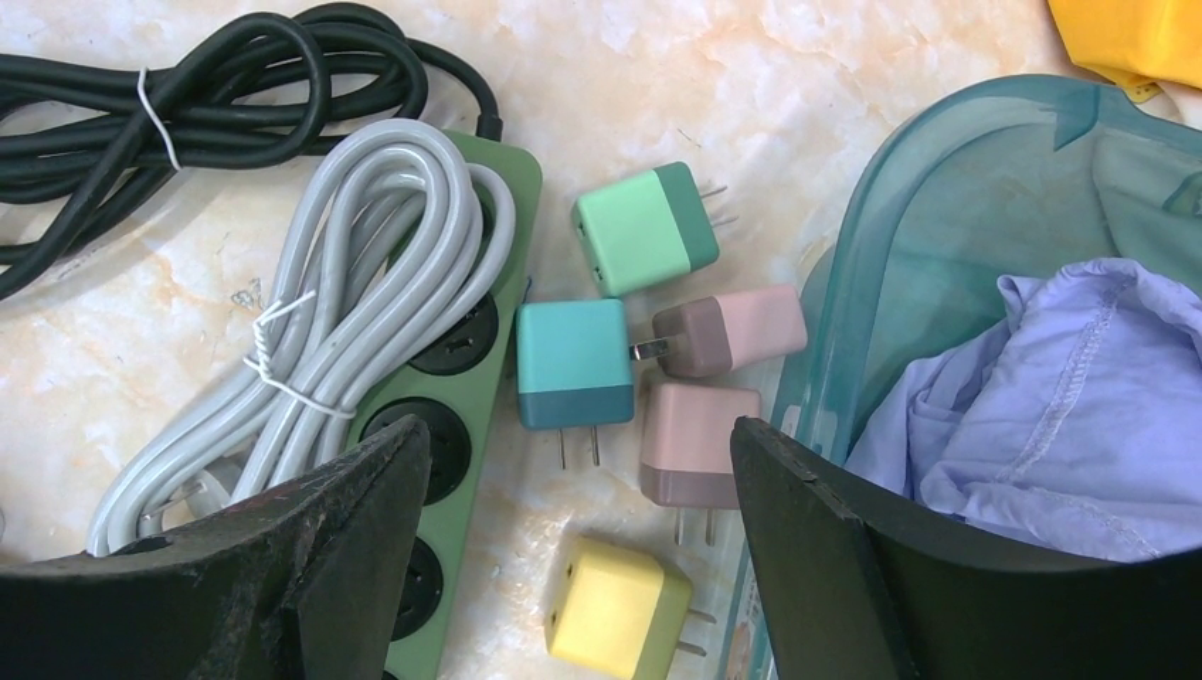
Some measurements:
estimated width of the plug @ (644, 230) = 5 centimetres
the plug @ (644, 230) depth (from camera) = 22 centimetres
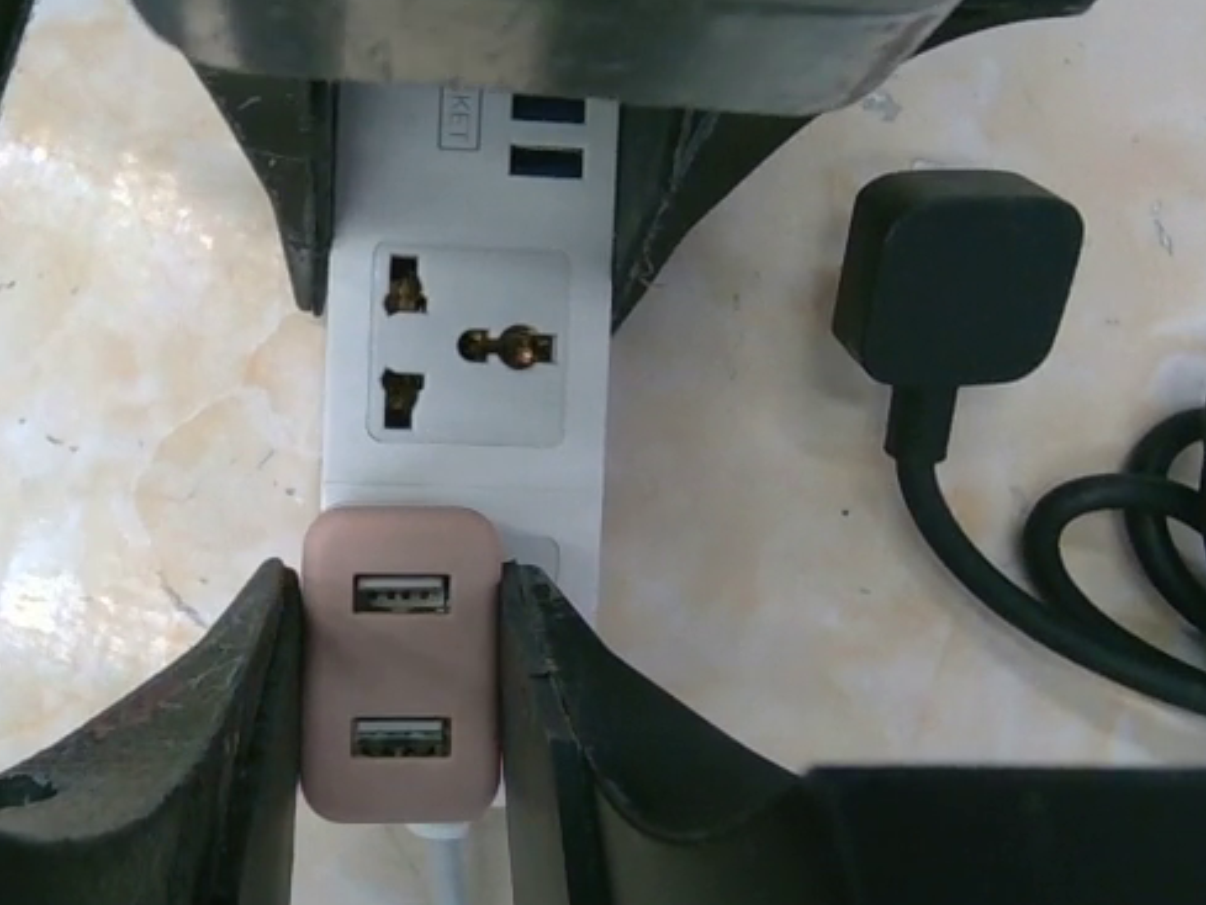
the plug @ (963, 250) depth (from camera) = 18 centimetres
